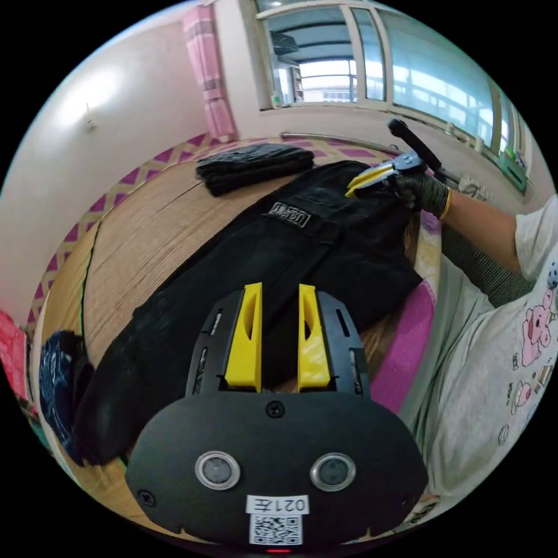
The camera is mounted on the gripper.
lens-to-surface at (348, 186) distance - 13.0 inches
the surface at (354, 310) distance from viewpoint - 7.5 inches
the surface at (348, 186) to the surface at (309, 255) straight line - 9.1 inches
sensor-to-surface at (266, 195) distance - 14.8 inches
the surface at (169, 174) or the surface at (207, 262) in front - The surface at (207, 262)
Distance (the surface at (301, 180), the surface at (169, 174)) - 50.0 inches
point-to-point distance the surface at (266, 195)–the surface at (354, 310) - 13.4 inches
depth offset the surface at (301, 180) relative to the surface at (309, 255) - 6.2 inches
